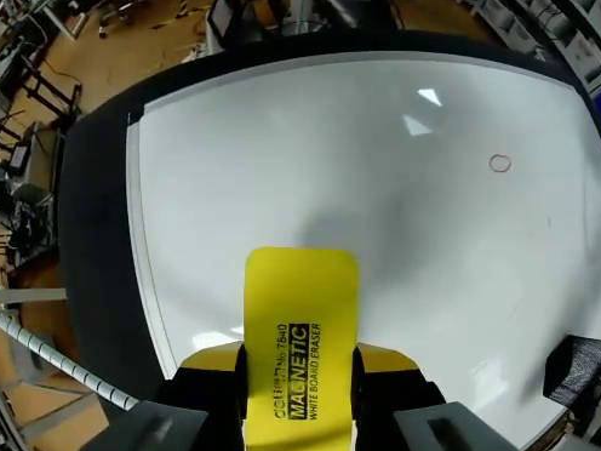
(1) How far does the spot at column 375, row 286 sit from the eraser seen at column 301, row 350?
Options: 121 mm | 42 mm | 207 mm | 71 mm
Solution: 121 mm
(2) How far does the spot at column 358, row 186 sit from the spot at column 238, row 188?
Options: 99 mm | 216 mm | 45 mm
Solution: 99 mm
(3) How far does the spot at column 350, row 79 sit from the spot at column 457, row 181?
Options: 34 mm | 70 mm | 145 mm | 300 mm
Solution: 145 mm
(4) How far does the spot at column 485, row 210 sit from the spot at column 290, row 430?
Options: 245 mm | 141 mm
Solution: 245 mm
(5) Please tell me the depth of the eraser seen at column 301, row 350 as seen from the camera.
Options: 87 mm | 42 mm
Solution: 87 mm
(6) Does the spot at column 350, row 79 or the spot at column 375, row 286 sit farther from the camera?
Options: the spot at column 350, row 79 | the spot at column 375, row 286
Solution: the spot at column 350, row 79
